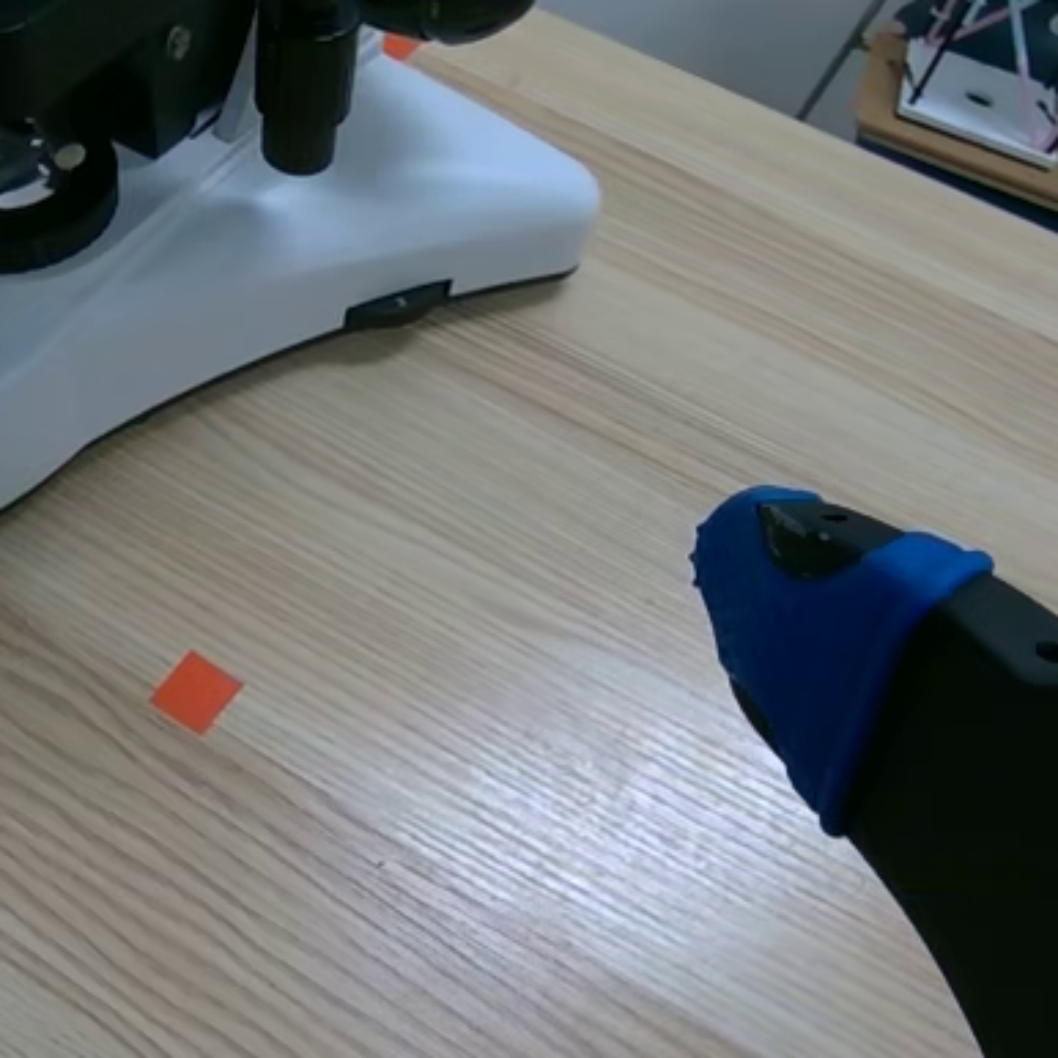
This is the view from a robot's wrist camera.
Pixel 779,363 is 0.0 inches above the tabletop.
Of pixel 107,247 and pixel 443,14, pixel 107,247 is lower.
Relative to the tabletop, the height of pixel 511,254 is 1.1 inches.
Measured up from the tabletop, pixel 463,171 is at 2.1 inches.
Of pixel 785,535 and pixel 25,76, pixel 785,535 is higher.
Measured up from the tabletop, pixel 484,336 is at 0.0 inches.
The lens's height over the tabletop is 11.5 inches.
